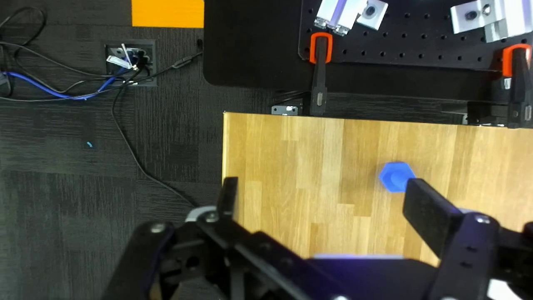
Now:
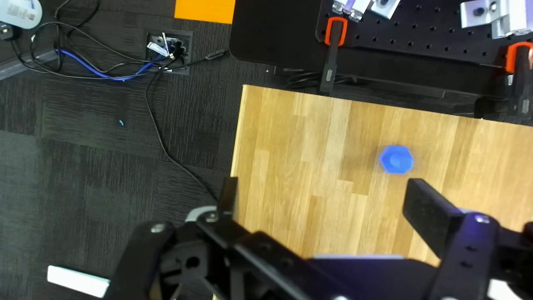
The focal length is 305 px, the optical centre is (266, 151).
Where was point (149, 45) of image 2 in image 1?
[108, 58]
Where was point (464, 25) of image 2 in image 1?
[456, 30]
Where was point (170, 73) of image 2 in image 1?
[136, 86]
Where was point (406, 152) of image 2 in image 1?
[406, 168]
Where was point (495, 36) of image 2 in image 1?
[489, 40]
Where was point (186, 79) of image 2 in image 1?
[154, 91]
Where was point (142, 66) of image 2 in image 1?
[104, 81]
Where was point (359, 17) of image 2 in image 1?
[345, 32]
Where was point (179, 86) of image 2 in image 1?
[148, 99]
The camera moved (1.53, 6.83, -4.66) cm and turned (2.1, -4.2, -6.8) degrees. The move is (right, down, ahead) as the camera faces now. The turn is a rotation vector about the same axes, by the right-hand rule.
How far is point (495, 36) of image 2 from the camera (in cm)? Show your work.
Match in image 1: (489, 40)
Lens distortion: small
Corrected for the turn = (489, 40) rotated by (-2.1, 4.2, 6.8) degrees = (534, 76)
Disparity in y = 76 - 36 = 40 px
Pixels from centre = 76 - 151 = -75 px
Depth = (focal length · move down - pixels from centre · move ahead) / disparity = (305 · 6.83 - (-75) · (-4.66)) / 40 = (2083.15 - 349.5) / 40 = 1733.65 / 40 = 43.3 cm
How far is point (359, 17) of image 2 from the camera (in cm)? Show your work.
Match in image 1: (345, 32)
Lens distortion: small
Corrected for the turn = (345, 32) rotated by (-2.1, 4.2, 6.8) degrees = (381, 54)
Disparity in y = 54 - 17 = 37 px
Pixels from centre = 54 - 151 = -97 px
Depth = (focal length · move down - pixels from centre · move ahead) / disparity = (305 · 6.83 - (-97) · (-4.66)) / 37 = (2083.15 - 452.02) / 37 = 1631.13 / 37 = 44.1 cm
